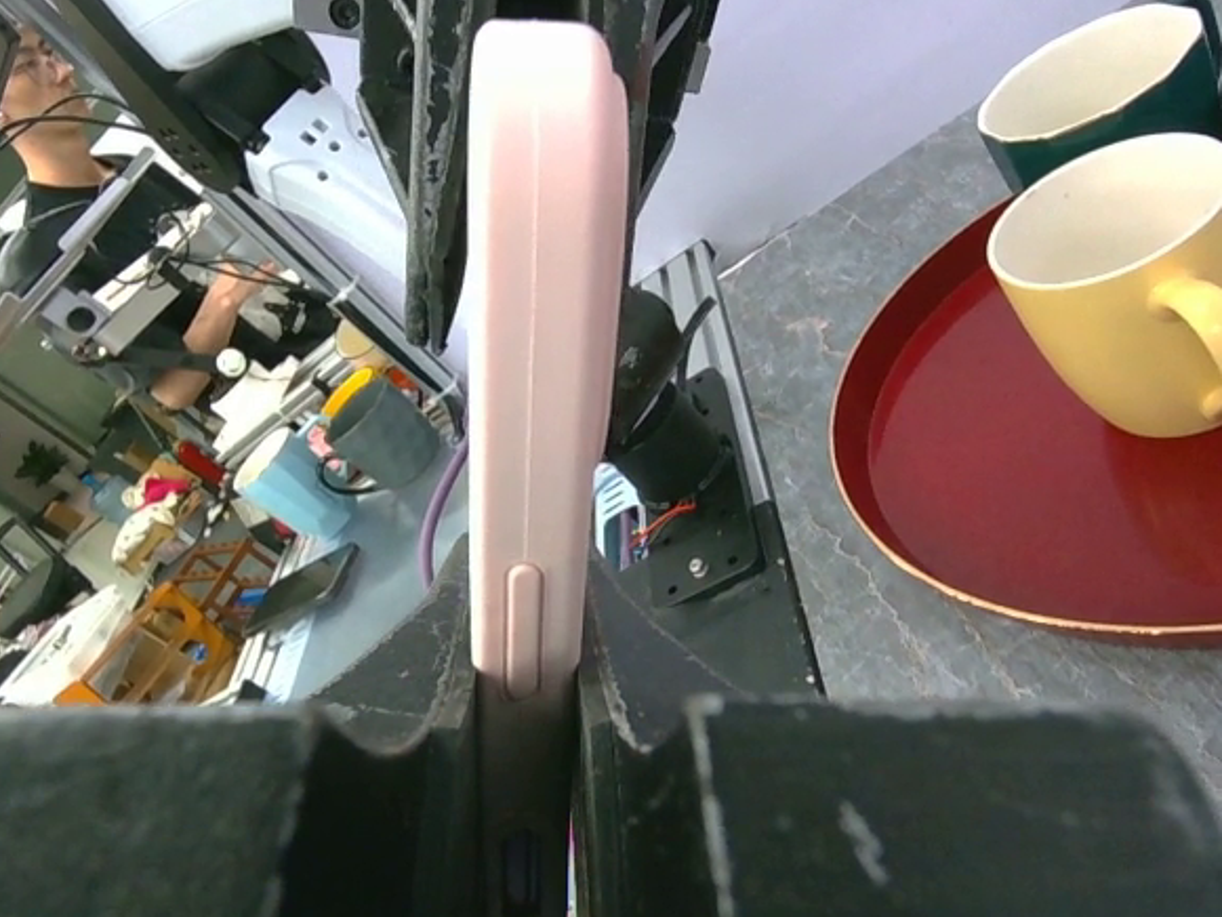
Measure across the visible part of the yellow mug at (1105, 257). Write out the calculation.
Actual size ≈ 10.8 cm
Edges: (1105, 148), (1105, 417)
Size in the image = 417 − 148 = 269 px
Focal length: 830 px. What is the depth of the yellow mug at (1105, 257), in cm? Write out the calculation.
Depth = focal length × actual size ÷ size in the image = 830 × 10.8 ÷ 269 = 33.3 cm
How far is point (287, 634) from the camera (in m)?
0.816
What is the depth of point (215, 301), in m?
1.203
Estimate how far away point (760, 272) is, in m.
0.660
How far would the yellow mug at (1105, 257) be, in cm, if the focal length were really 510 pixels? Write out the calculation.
Depth = focal length × actual size ÷ size in the image = 510 × 10.8 ÷ 269 = 20.5 cm
